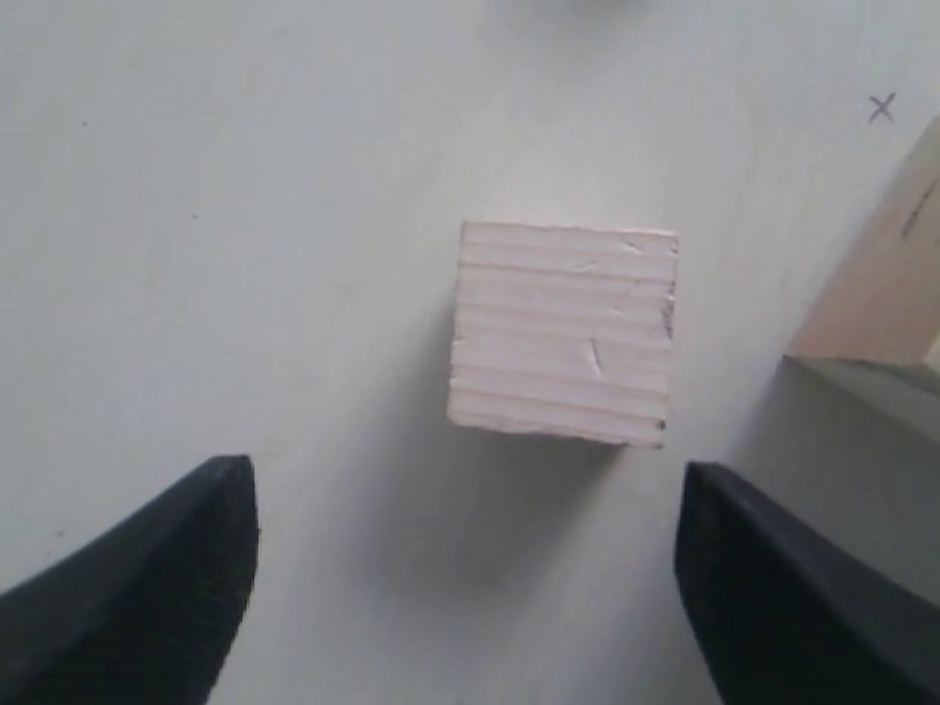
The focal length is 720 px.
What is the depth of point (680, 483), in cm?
20.8
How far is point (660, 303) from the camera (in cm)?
16.2
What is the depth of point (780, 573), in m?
0.087
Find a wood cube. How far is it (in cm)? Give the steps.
Location: (563, 337)
Edge pixels: (455, 323), (672, 340)
Apparent size = √((672 − 455)² + (340 − 323)²) = 218 px
Physical size ≈ 4.9 cm
Distance from the camera = focal length × physical size ÷ apparent size = 720 × 4.9 ÷ 218 = 16.2 cm
